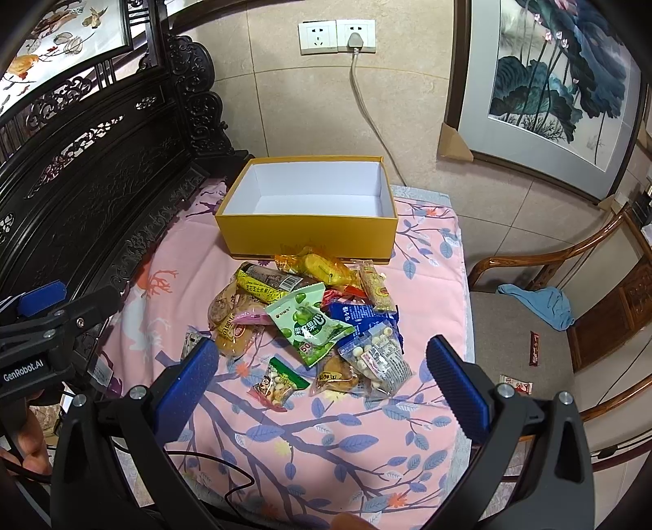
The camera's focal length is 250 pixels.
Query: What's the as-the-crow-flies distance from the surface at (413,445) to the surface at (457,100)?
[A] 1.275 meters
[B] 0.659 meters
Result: [B]
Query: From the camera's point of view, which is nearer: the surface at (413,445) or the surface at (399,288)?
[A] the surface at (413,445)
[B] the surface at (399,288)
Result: [A]
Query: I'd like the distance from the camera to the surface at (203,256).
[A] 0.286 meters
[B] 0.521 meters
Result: [B]
